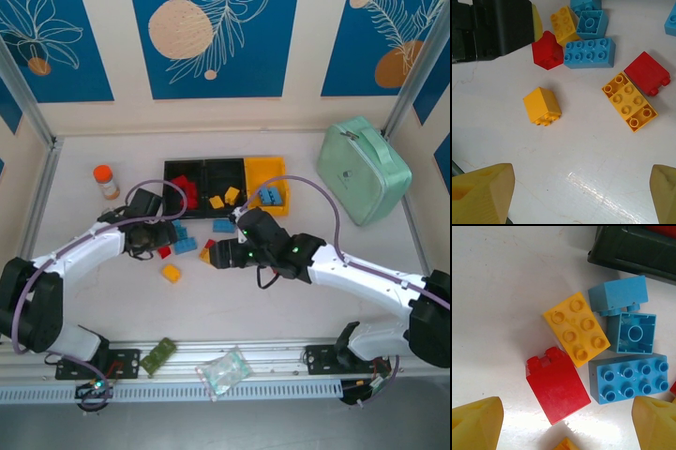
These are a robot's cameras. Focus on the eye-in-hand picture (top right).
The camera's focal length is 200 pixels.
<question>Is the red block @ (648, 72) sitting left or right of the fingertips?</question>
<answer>Right.</answer>
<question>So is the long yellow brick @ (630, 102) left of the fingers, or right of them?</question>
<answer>Right.</answer>
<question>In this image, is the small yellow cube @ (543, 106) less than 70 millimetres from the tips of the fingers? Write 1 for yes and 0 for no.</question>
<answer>0</answer>
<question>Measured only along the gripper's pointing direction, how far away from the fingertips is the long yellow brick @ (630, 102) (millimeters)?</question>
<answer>122 millimetres.</answer>
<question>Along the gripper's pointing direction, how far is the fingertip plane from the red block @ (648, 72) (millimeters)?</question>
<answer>136 millimetres.</answer>
